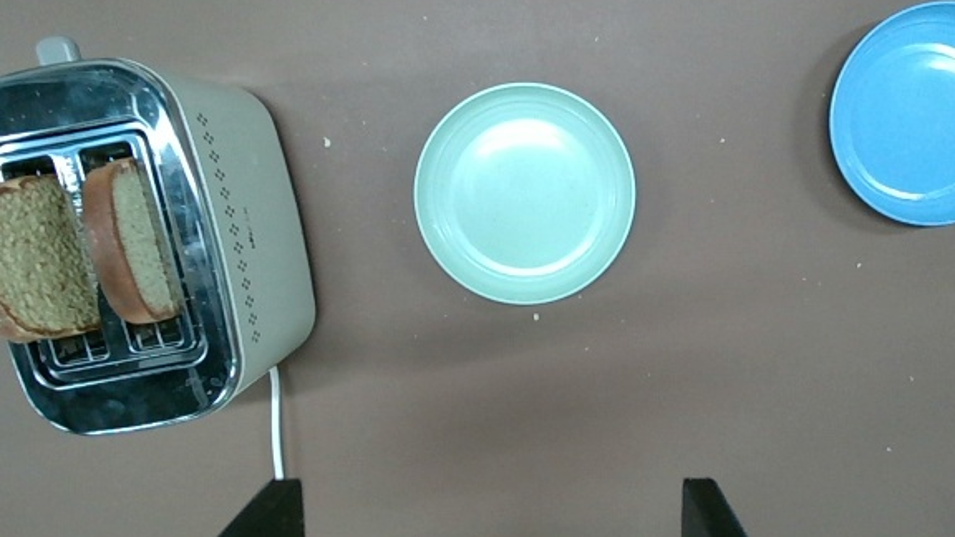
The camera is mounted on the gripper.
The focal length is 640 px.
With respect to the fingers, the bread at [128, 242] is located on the left.
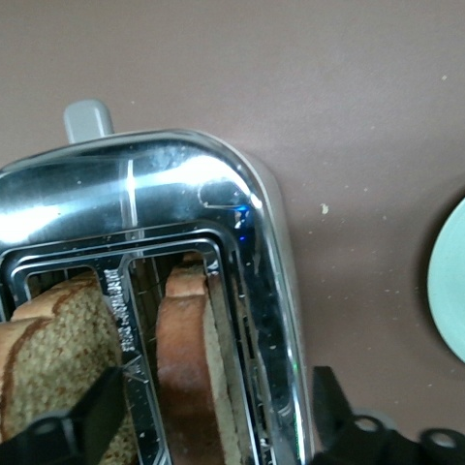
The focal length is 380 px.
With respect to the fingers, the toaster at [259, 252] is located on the right.
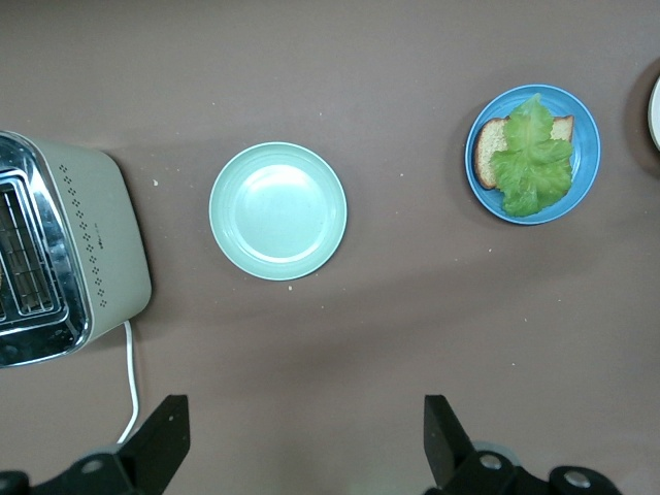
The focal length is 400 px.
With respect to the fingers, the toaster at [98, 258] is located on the left.
